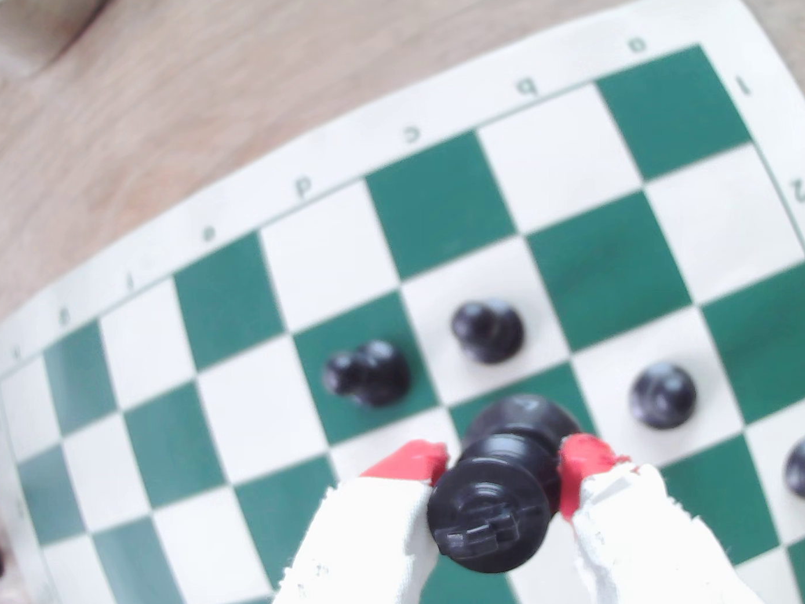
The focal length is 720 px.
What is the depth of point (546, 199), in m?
0.201
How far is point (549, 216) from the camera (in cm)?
20.0
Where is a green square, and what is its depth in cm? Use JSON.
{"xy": [433, 192], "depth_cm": 20.7}
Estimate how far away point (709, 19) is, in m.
0.199
